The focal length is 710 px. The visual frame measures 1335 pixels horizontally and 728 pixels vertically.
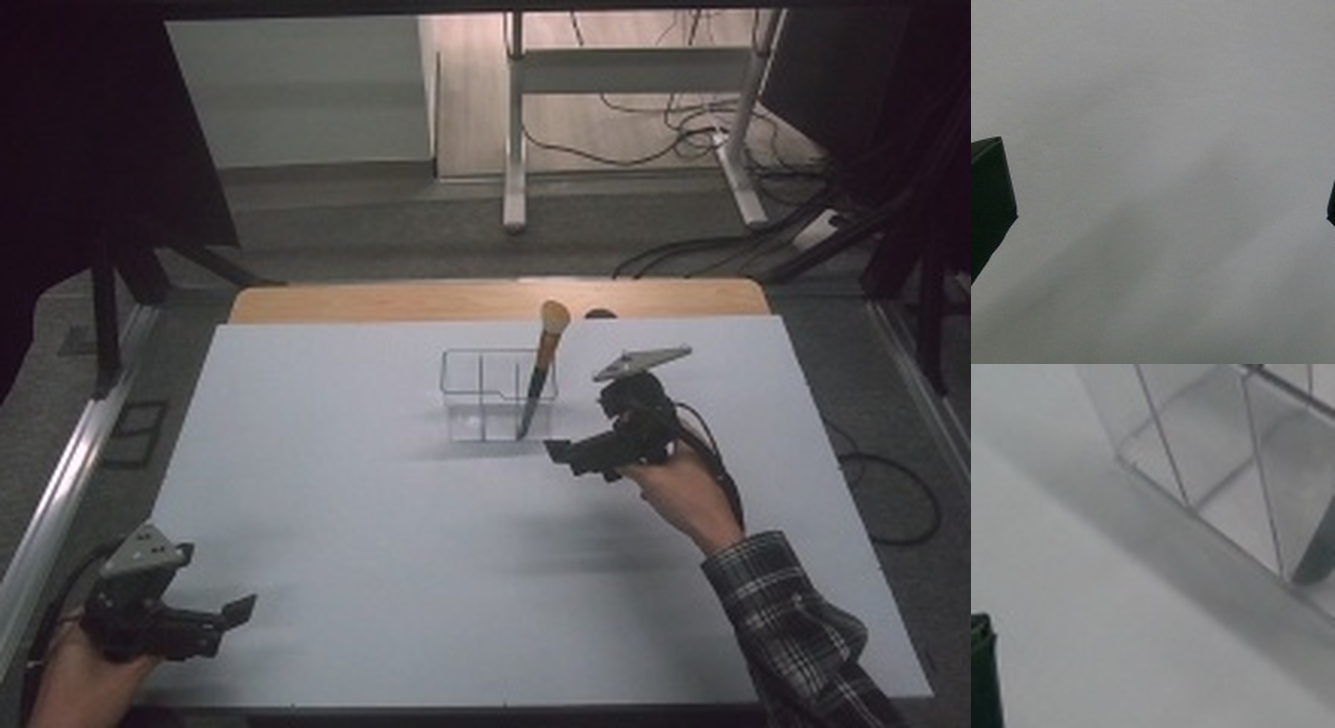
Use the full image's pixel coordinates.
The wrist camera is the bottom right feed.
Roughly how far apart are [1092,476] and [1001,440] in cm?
4.2

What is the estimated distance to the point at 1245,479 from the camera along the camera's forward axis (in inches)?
6.93

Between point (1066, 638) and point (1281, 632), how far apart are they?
64 mm

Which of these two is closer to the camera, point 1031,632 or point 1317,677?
point 1317,677

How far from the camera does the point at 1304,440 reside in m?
0.137

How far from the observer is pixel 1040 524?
244 millimetres

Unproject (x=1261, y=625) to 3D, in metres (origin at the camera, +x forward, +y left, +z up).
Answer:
(0.201, -0.032, -0.023)

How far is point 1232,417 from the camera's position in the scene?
0.508 feet

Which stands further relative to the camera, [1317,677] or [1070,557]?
[1070,557]

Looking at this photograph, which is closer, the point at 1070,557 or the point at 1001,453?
the point at 1070,557

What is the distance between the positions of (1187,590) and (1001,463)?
0.298 feet

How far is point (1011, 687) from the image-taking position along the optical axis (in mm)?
212

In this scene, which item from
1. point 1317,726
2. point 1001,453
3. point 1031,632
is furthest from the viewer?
point 1001,453

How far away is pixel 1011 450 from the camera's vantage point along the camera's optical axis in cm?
26.8

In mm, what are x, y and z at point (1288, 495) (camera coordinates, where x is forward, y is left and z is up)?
(159, -31, 11)

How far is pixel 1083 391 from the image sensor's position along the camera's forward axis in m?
0.276

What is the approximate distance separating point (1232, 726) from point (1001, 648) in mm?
76

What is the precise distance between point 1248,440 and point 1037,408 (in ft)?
0.455

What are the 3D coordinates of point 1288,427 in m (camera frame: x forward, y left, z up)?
(0.138, -0.027, 0.023)

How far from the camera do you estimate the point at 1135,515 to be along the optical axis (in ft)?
0.774

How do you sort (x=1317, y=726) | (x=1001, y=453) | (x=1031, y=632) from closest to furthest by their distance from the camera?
(x=1317, y=726), (x=1031, y=632), (x=1001, y=453)

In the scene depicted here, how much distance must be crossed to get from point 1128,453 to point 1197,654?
0.073 metres

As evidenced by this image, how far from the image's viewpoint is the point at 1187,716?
0.629ft
